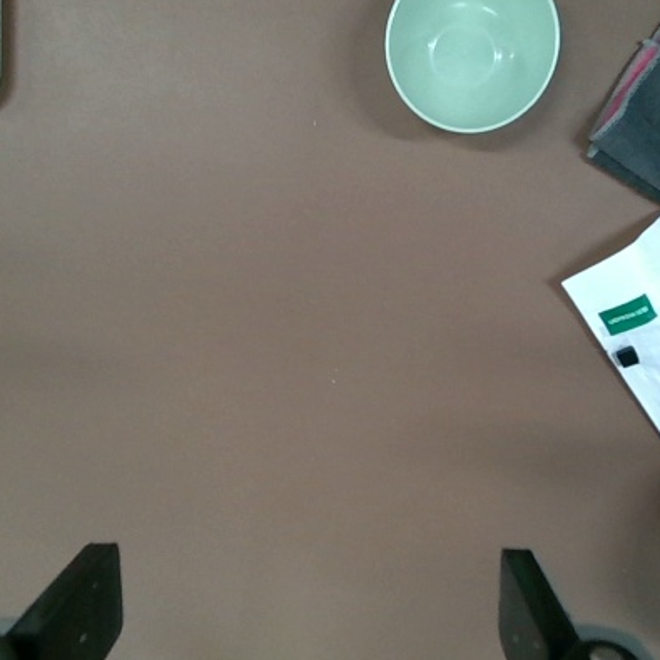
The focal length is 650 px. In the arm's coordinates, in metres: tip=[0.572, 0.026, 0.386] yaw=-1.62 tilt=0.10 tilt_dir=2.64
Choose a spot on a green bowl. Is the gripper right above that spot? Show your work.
Green bowl: at (472, 42)
Spot straight below the gripper: (361, 304)
Error right in the picture ~ 0.086 m
Error up in the picture ~ 0.201 m
Picture right, in the arm's axes = (cos(yaw), sin(yaw)) = (cos(-1.62), sin(-1.62)) = (-0.049, -0.999)
Picture up, in the arm's axes = (-sin(yaw), cos(yaw)) = (0.999, -0.049)
Move = error right * picture right + error up * picture up = 0.086 * (-0.049, -0.999) + 0.201 * (0.999, -0.049) = (0.197, -0.096) m
Target = tip + move = (0.572, 0.026) + (0.197, -0.096) = (0.769, -0.070) m
Length of the move = sqrt(0.197**2 + (-0.096)**2) = 0.219 m
Lined up (within 0.02 m)? 0.219 >= 0.02, so no
